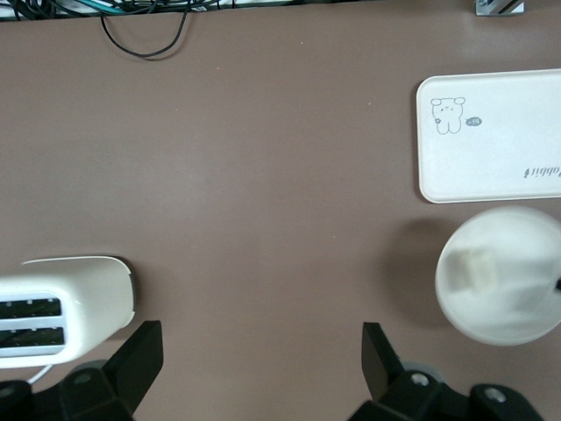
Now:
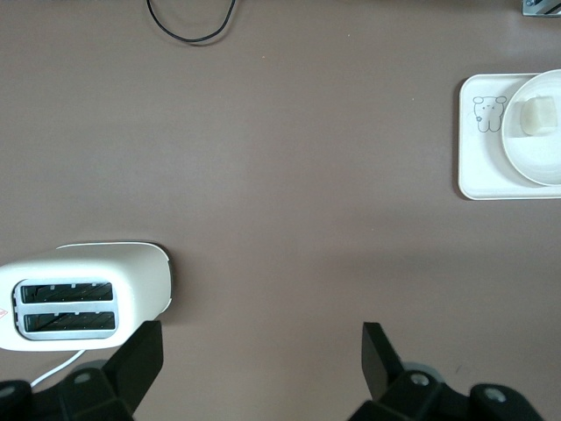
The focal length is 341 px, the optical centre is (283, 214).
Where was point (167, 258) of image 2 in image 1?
[129, 271]
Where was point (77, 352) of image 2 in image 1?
[44, 366]
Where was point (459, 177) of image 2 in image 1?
[420, 181]
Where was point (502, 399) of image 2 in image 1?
on the gripper
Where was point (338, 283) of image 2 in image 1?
[301, 292]
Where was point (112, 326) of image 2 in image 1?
[62, 342]
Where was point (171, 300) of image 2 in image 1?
[134, 313]
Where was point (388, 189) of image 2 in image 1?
[348, 196]
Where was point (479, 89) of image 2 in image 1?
[436, 90]
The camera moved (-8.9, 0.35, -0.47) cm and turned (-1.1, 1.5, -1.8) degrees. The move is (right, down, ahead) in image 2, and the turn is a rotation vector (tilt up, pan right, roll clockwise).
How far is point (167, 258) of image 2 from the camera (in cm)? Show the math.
Match in image 1: (129, 271)
Lens distortion: small
Without the rotation = (129, 271) rotated by (1.1, -1.5, 1.8) degrees = (117, 260)
Parallax in x = 117 - 167 = -50 px
Pixels from centre = 117 - 283 = -166 px
Depth = (focal length * move right - pixels from centre * move ahead) / parallax = (341 * (-8.9) - (-166) * (-0.47)) / (-50) = (-3034.9 - 78.02) / (-50) = -3112.92 / (-50) = 62.3 cm
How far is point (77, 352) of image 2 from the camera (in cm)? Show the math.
Match in image 1: (44, 366)
Lens distortion: small
Without the rotation = (44, 366) rotated by (1.1, -1.5, 1.8) degrees = (28, 353)
Parallax in x = 28 - 77 = -49 px
Pixels from centre = 28 - 283 = -255 px
Depth = (focal length * move right - pixels from centre * move ahead) / parallax = (341 * (-8.9) - (-255) * (-0.47)) / (-49) = (-3034.9 - 119.85) / (-49) = -3154.75 / (-49) = 64.4 cm
